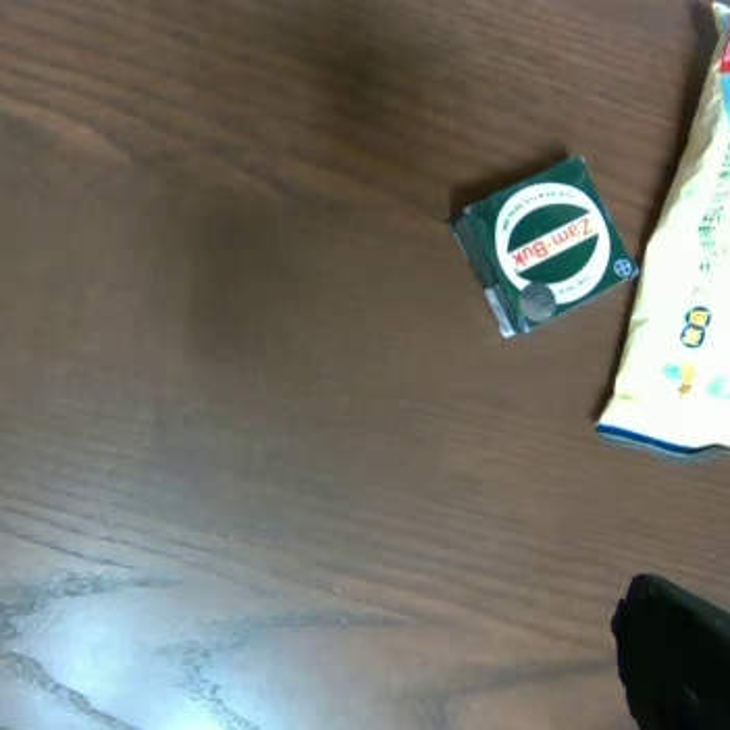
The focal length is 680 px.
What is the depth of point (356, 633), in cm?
30.9
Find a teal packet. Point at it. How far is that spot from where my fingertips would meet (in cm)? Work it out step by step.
Where the fingertips would meet: at (281, 615), depth ≈ 9.5 cm
Teal packet: at (539, 238), depth ≈ 30.4 cm
Forward = object depth − fingertip depth = 30.4 − 9.5 = 20.9 cm
Right of the fingertips ≈ 11.5 cm
Down from the fingertips ≈ -9.6 cm
Straight-line distance = √(forward² + right² + down²) = √(20.9² + 11.5² + (-9.6)²) = 25.7 cm
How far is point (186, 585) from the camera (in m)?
0.300
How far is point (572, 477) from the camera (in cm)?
32.7
